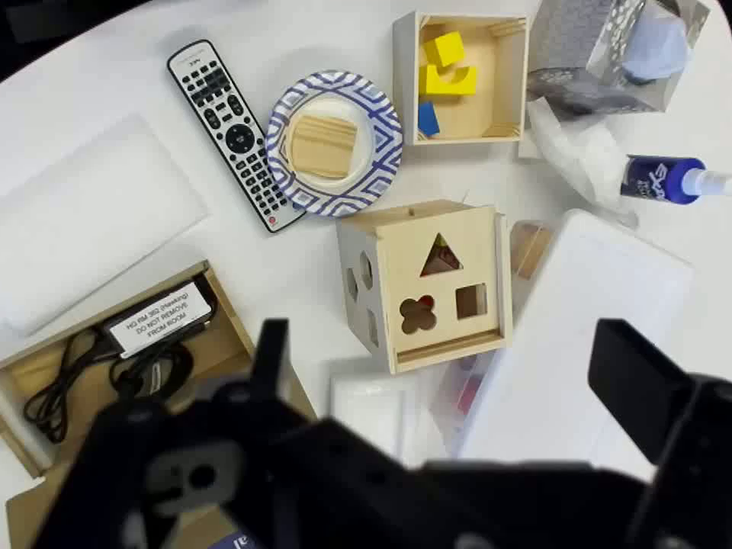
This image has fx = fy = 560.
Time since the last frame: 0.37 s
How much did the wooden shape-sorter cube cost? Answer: I can't tell its price from the photo.
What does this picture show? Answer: It shows a white table holding a wooden shape-sorting toy, a remote, a patterned plate and several boxes, with a black gripper in the foreground.
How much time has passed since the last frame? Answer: 0.37 s
Tell me the distance from the viewpoint to the remote at (207, 99). A rough figure will do. Answer: 22 in
Let me know the depth of the small wooden tray at (406, 84). A rough figure will do. Answer: 24 in
between pixel (618, 377) and pixel (616, 95) which is further from camera Answer: Pixel (616, 95)
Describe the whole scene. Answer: A white table is seen from above, with a wooden shape-sorter cube near the middle and a remote, a blue-and-white patterned plate holding a piece of wood, and a wooden box of yellow and blue blocks around it. A tissue box, a blue bottle and a container with a white lid are on the right, and a box with black cables is at the lower left. Dark gripper parts cover much of the bottom of the view.
